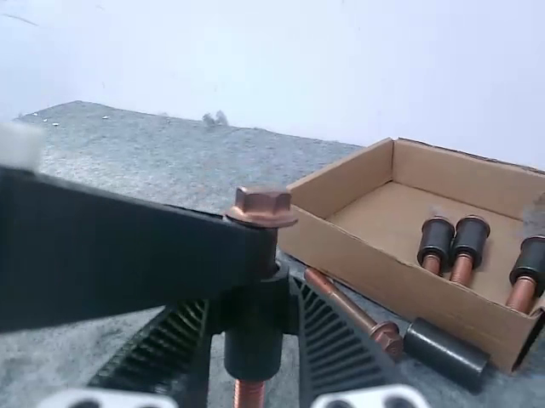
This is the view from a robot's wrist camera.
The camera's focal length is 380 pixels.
<question>Estimate the distance between the camera and pixel (290, 321).</question>
<answer>About 117 millimetres from the camera.</answer>
<question>Which is the far one, pixel (525, 359) or pixel (407, 79)?</question>
<answer>I think pixel (407, 79).</answer>
<question>What is the depth value of pixel (261, 159)?</question>
<answer>Estimated at 406 millimetres.</answer>
<question>What is the Euclidean distance between the black sleeve at pixel (252, 331) and pixel (407, 79)?</question>
<answer>About 345 millimetres apart.</answer>
<question>Looking at this photo, what's the depth of the black sleeve at pixel (252, 331)?</question>
<answer>Estimated at 114 millimetres.</answer>
<question>Does pixel (6, 25) fall at a range of less than 1500 millimetres from the camera? True or false?</question>
<answer>True</answer>
<question>Is pixel (313, 318) more remote from the camera than pixel (392, 123)? True or false?</question>
<answer>False</answer>
